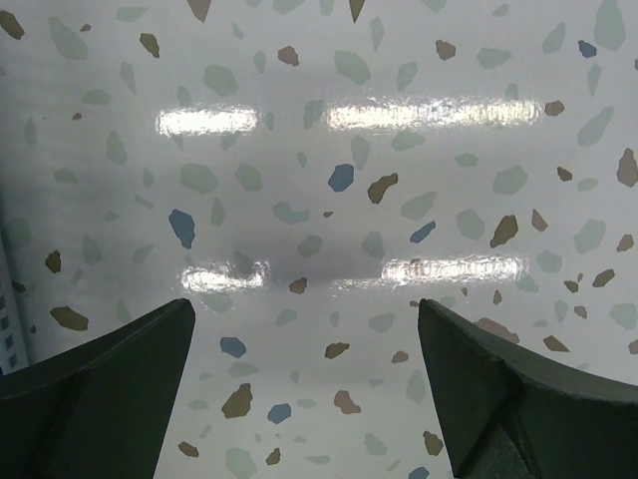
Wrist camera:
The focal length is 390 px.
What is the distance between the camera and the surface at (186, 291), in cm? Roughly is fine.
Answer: Estimated at 22 cm.
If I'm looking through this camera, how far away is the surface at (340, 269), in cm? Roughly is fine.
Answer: The surface at (340, 269) sits about 22 cm away.
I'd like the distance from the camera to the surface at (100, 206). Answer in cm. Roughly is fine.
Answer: 20 cm.
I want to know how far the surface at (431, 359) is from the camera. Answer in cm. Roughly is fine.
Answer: 13 cm.
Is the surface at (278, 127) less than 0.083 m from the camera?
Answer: no
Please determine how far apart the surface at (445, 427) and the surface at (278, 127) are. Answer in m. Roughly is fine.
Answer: 0.15 m or so.
